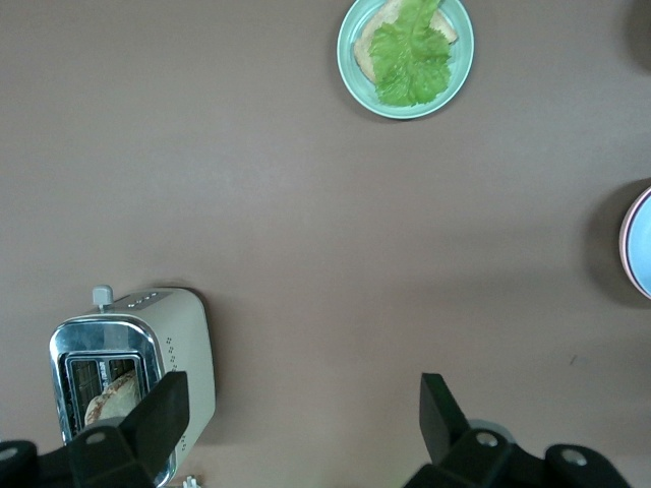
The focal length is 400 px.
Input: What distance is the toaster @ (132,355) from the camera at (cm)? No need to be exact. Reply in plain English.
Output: From the lens, the toaster @ (132,355) is about 50 centimetres away.
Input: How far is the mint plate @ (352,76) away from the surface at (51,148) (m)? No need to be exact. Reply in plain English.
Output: Measured in 3D, the distance from the mint plate @ (352,76) to the surface at (51,148) is 0.51 metres.
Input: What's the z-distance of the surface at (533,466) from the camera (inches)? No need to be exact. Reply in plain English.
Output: The range from the camera to the surface at (533,466) is 4 inches.
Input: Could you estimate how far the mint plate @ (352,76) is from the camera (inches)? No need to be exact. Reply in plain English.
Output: The mint plate @ (352,76) is at a depth of 23 inches.
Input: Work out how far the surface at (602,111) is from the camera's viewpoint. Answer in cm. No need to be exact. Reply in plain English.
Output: The surface at (602,111) appears at a camera distance of 58 centimetres.
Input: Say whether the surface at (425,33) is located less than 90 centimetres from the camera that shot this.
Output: yes
